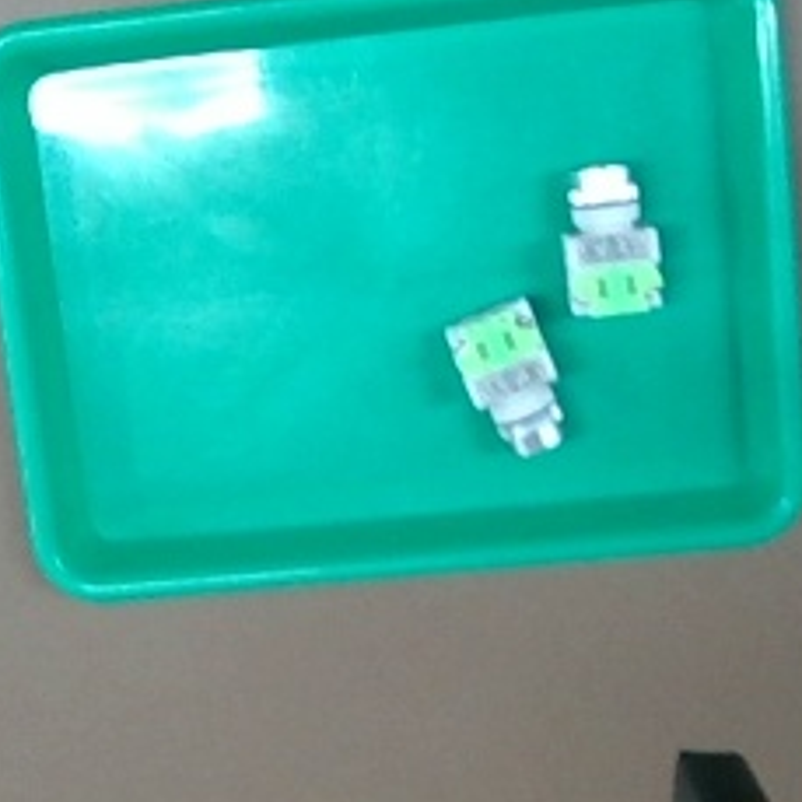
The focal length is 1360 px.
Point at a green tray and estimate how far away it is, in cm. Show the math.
Pixel: (253, 197)
Opposite edges: (0, 315), (791, 236)
Apparent size = √((791 − 0)² + (315 − 236)²) = 795 px
Real size ≈ 33.6 cm
Distance = focal length × real size / apparent size = 1360 × 33.6 / 795 = 57.5 cm
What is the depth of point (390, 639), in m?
0.619
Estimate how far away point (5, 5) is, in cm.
58.6
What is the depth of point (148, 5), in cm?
58.3
